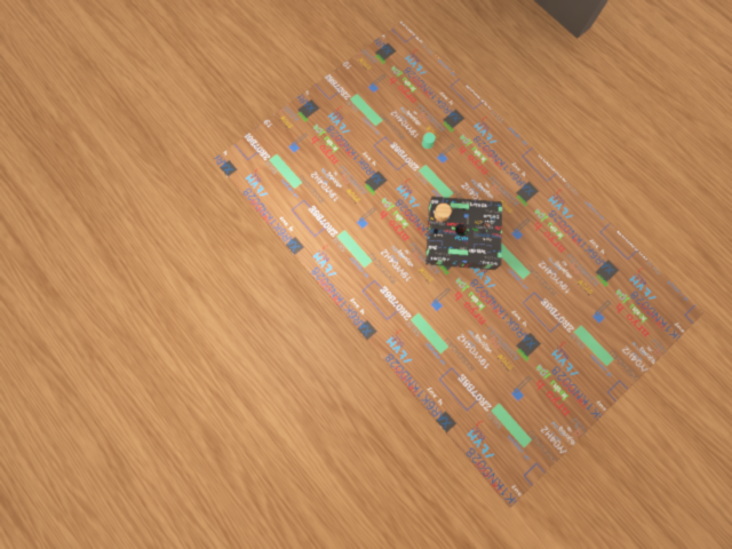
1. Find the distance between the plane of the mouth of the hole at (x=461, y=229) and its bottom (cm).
roughly 4 cm
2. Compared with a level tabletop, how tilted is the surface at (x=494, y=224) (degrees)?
roughly 0°
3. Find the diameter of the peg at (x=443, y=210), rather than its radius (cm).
roughly 4 cm
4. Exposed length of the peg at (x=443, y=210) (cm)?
roughly 3 cm
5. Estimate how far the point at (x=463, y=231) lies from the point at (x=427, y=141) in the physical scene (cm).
roughly 27 cm
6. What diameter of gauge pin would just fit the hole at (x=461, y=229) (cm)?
roughly 3 cm
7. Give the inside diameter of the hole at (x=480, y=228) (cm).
roughly 3 cm
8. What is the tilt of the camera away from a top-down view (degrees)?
roughly 13°
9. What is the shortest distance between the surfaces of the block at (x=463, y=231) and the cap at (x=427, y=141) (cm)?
roughly 16 cm
